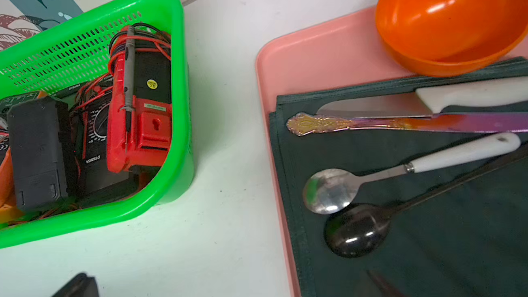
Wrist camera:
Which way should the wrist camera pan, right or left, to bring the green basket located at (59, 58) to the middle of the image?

Left

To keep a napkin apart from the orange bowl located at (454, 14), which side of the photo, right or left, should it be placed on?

Left

